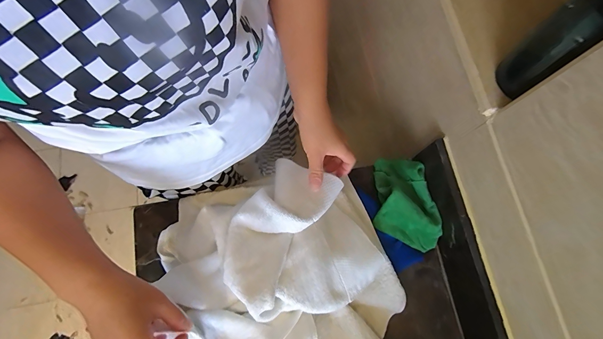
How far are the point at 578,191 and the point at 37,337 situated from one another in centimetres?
152.0

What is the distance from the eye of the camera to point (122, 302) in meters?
0.293

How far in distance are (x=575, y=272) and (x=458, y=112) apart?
222 millimetres

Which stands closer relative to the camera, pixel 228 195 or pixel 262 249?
pixel 262 249

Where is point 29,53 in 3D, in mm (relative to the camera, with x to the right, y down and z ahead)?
(-143, -61, 158)

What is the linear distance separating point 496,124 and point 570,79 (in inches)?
3.88

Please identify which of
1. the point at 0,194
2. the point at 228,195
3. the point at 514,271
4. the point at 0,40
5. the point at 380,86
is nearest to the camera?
the point at 0,40

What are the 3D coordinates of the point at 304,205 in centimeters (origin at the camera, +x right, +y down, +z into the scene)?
(0.5, 4.8, 40.4)

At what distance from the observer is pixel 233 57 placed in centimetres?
24.5

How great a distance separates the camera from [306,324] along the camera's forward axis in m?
0.402

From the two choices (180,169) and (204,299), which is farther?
(204,299)

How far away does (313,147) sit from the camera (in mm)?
402

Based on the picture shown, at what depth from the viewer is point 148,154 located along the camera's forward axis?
13.75 inches

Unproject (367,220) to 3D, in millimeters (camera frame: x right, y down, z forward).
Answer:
(108, 84, 497)

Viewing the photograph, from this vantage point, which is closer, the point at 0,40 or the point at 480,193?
the point at 0,40

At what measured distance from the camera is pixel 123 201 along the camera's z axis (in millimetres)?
1106

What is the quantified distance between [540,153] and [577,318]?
171 millimetres

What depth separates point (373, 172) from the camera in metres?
0.542

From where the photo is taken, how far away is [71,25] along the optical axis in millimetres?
160

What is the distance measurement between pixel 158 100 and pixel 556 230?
391 millimetres

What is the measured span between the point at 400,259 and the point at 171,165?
0.374 meters

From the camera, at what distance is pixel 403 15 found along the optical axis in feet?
1.680

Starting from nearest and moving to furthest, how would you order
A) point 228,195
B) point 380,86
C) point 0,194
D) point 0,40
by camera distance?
point 0,40
point 0,194
point 228,195
point 380,86
